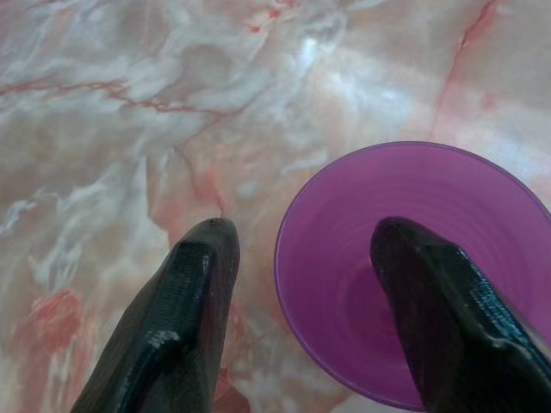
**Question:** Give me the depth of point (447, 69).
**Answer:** Roughly 8.9 in

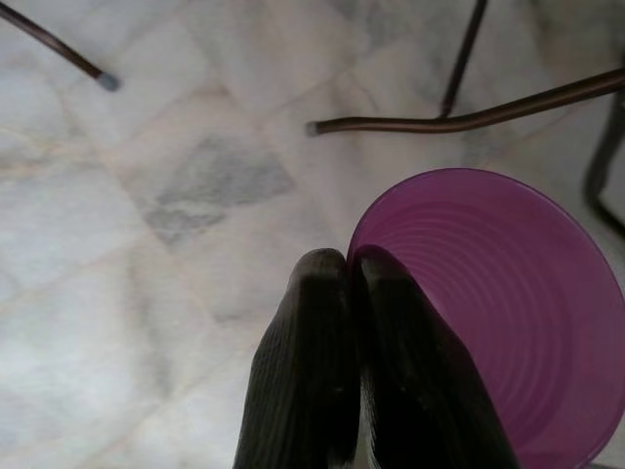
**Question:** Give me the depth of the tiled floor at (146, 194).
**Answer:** Roughly 27.7 in

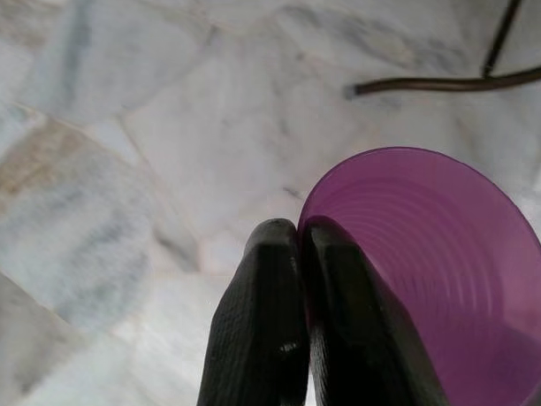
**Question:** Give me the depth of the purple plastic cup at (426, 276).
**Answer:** Roughly 5.2 in

